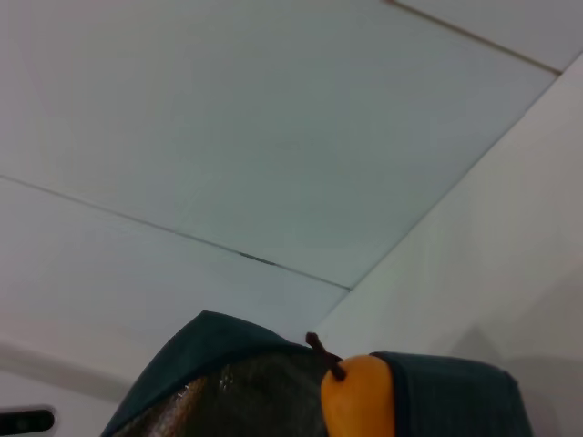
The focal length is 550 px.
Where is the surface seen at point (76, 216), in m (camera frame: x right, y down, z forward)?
(-0.257, -0.005, 0.644)

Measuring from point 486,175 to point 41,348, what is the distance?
0.940 meters

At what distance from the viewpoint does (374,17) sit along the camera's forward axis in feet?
1.234

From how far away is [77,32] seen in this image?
1.411ft

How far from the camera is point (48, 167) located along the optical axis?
0.577m

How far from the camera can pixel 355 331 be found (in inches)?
24.18

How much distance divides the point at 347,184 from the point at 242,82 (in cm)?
13.9

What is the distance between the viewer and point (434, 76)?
0.403 metres

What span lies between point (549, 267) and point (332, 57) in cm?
20.7

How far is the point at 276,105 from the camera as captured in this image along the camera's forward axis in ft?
1.480

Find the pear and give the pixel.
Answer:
(357, 402)

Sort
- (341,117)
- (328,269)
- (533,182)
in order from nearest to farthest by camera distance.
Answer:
1. (533,182)
2. (341,117)
3. (328,269)

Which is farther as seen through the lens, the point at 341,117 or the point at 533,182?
the point at 341,117

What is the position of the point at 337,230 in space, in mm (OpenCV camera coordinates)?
(41, 11, 574)

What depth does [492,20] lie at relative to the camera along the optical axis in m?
0.362

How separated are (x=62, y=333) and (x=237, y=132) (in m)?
0.671

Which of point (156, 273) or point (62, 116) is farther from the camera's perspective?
point (156, 273)

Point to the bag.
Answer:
[227, 382]

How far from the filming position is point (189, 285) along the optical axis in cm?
73.0
